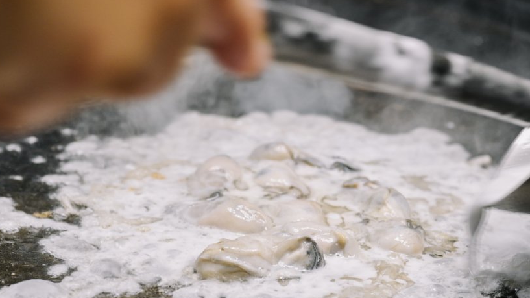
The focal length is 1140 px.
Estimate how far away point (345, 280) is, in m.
0.440
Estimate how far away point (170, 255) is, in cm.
44.9
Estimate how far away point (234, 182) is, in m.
0.508
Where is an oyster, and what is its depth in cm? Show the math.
Location: (257, 257)
Edges: (194, 263), (320, 250)
Size in the image = sqrt((320 - 194)**2 + (263 - 250)**2) = 127 px
Actual size ~ 4.8 cm
Depth = focal length * actual size / size in the image = 1140 * 4.8 / 127 = 43.1 cm
